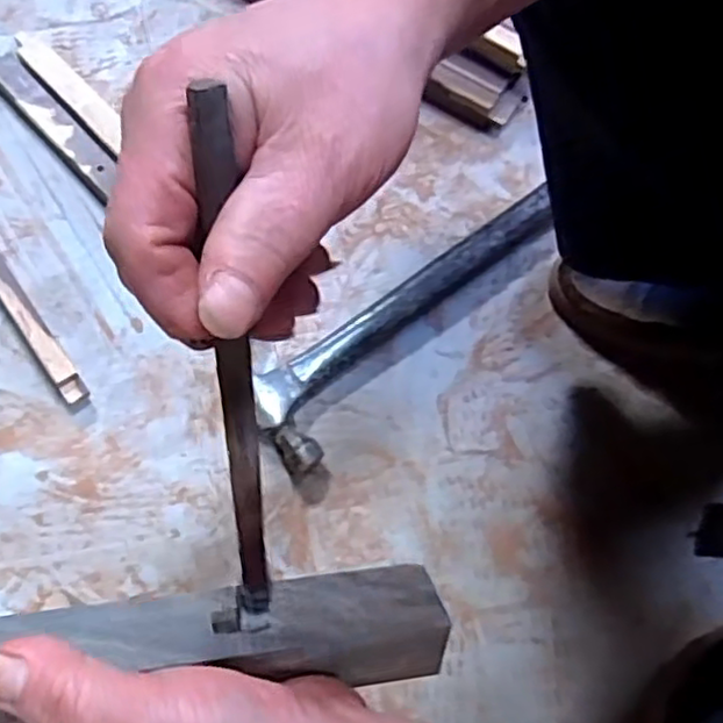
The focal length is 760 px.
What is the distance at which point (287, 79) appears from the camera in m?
0.192

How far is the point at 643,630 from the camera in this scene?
63.8cm

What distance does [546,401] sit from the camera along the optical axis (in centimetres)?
67.2

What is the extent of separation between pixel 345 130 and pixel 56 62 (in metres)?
0.640

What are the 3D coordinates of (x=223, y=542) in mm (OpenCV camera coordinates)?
(-112, 145, 603)

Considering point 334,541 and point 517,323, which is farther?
point 517,323

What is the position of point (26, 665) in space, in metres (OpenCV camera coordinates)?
(-0.105, 0.095, 0.225)

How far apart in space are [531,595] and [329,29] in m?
0.521

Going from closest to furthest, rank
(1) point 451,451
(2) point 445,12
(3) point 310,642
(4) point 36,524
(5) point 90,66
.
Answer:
(2) point 445,12
(3) point 310,642
(4) point 36,524
(1) point 451,451
(5) point 90,66

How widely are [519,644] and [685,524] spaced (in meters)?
0.170

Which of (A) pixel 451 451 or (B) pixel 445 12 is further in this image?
(A) pixel 451 451

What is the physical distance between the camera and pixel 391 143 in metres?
0.204

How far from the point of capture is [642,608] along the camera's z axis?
0.644 meters

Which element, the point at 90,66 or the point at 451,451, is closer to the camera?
the point at 451,451

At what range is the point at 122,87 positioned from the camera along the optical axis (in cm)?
71.5

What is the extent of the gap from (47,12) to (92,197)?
22.0 cm

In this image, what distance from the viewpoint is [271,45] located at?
7.55 inches

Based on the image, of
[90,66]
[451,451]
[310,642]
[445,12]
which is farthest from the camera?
[90,66]

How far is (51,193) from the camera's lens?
674mm

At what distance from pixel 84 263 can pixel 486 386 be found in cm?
36.9

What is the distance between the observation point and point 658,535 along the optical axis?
0.662 metres

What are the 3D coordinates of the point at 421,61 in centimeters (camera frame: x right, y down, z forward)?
(1.6, -8.7, 22.3)

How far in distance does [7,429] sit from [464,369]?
1.283 feet
